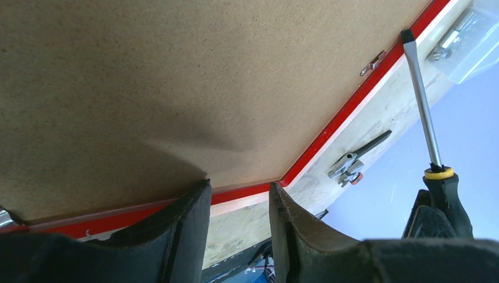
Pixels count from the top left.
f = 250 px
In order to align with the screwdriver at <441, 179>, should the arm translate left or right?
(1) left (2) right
(2) right
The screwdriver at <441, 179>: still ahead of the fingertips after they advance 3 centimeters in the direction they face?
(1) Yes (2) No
(2) No
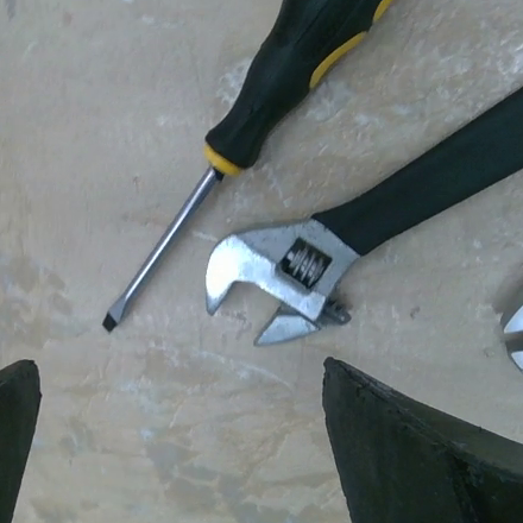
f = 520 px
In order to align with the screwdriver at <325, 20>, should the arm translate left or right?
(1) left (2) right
(2) right
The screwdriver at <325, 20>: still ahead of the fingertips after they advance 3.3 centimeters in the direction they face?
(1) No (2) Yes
(2) Yes
